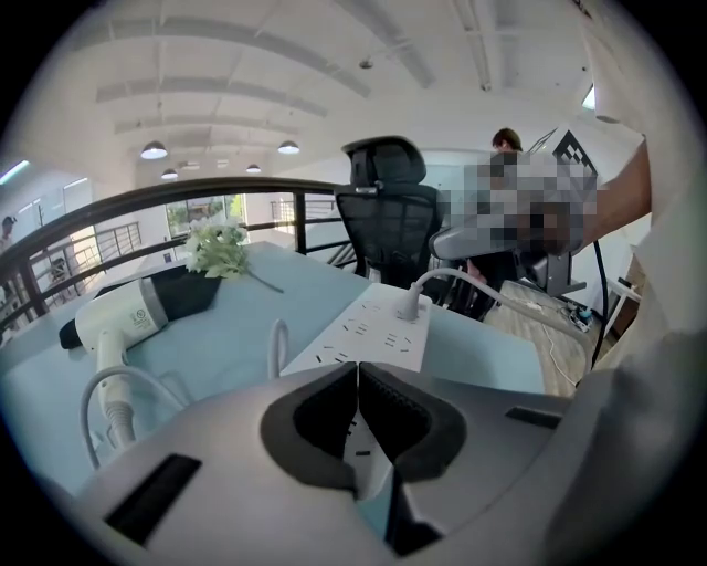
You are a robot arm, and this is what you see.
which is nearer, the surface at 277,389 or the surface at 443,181 the surface at 277,389
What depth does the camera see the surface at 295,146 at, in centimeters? ~327.6 cm
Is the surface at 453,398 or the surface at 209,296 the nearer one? the surface at 453,398
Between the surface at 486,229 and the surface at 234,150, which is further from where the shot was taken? the surface at 234,150
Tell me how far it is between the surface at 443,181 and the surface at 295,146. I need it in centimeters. ~398.1 cm
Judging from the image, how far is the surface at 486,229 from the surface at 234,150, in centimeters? ~692.3 cm
